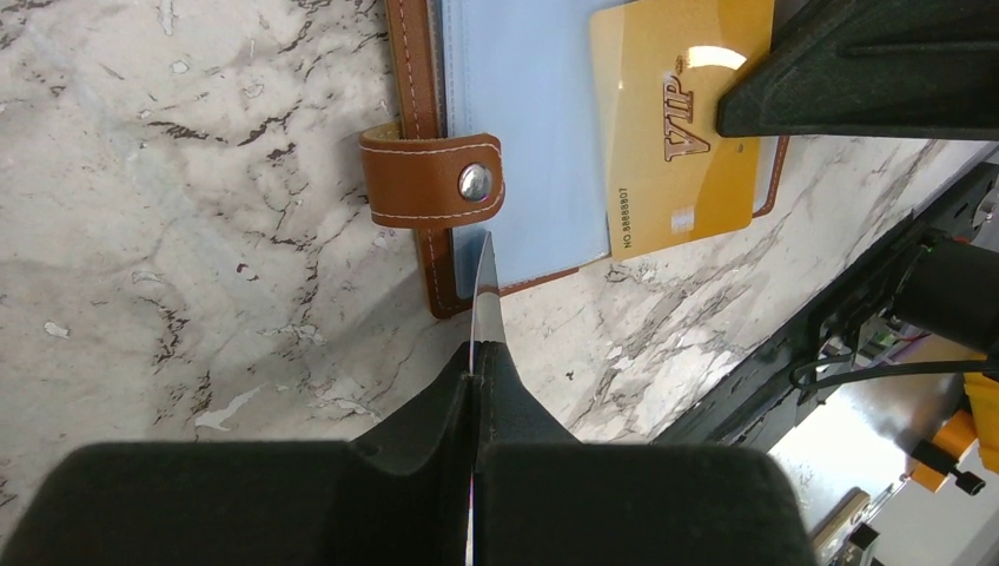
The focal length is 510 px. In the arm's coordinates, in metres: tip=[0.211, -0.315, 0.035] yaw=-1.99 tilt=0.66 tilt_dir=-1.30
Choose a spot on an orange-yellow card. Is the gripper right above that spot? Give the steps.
Orange-yellow card: pixel (677, 47)
Where the gripper would land: (444, 317)
Offset right in the picture ≈ 0.073 m
Offset up in the picture ≈ 0.080 m
Picture right, in the arm's axes = (cos(yaw), sin(yaw)) = (cos(-1.99), sin(-1.99)) = (-0.407, -0.913)
Picture up, in the arm's axes = (-sin(yaw), cos(yaw)) = (0.913, -0.407)
Move = offset right · picture right + offset up · picture up = 0.073 · (-0.407, -0.913) + 0.080 · (0.913, -0.407) = (0.043, -0.099) m
New position = tip + move = (0.211, -0.315) + (0.043, -0.099) = (0.254, -0.414) m
Distance to move = √(0.043² + (-0.099)²) = 0.108 m
Lined up (within 0.02 m)? 0.108 ≥ 0.02, so no
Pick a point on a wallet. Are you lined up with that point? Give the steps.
Wallet: pixel (490, 58)
Where the gripper would land: (444, 317)
Offset right in the picture ≈ 0.014 m
Offset up in the picture ≈ 0.077 m
Picture right, in the arm's axes = (cos(yaw), sin(yaw)) = (cos(-1.99), sin(-1.99)) = (-0.407, -0.913)
Picture up, in the arm's axes = (-sin(yaw), cos(yaw)) = (0.913, -0.407)
Move = offset right · picture right + offset up · picture up = 0.014 · (-0.407, -0.913) + 0.077 · (0.913, -0.407) = (0.065, -0.044) m
New position = tip + move = (0.211, -0.315) + (0.065, -0.044) = (0.276, -0.359) m
Distance to move = √(0.065² + (-0.044)²) = 0.078 m
Lined up (within 0.02 m)? 0.078 ≥ 0.02, so no
